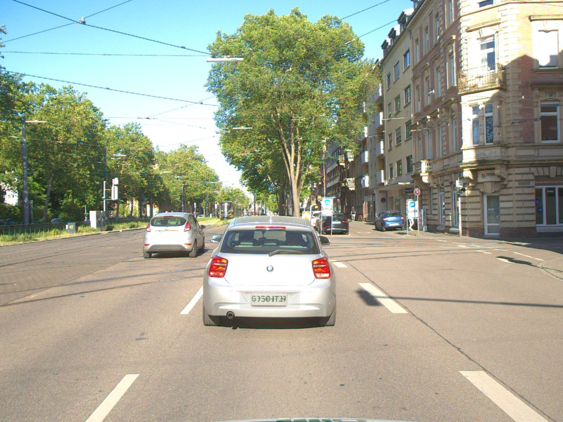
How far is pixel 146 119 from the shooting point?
963 inches

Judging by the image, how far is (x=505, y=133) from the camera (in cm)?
3081

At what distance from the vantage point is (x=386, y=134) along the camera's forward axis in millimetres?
56303

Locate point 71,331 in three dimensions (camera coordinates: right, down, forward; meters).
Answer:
(-2.67, 1.47, 7.29)

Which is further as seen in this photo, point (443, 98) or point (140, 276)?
point (443, 98)

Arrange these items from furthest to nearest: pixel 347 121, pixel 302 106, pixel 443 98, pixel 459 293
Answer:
pixel 347 121, pixel 302 106, pixel 443 98, pixel 459 293

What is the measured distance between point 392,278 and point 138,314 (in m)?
6.22

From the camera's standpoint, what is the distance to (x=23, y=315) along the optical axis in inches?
332

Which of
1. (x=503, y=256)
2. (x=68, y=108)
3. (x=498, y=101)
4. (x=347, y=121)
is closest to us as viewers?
(x=503, y=256)

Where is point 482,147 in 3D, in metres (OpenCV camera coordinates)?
(11.01, -3.31, 30.80)

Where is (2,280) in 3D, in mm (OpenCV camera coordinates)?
(-6200, 1468, 12767)

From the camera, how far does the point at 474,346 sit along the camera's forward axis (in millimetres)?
6507

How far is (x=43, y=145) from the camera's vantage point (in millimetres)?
66364

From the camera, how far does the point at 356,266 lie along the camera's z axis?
579 inches

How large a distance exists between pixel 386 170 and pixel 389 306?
4838 centimetres

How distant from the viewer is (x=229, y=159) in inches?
3101

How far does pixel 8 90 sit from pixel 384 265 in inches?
1596

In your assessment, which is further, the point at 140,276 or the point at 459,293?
the point at 140,276

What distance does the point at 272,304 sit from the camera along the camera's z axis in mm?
6578

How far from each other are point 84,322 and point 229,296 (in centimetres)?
250

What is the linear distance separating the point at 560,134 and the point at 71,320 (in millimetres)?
29619

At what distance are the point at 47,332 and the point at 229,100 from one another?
4163cm

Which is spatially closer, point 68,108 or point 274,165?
point 274,165
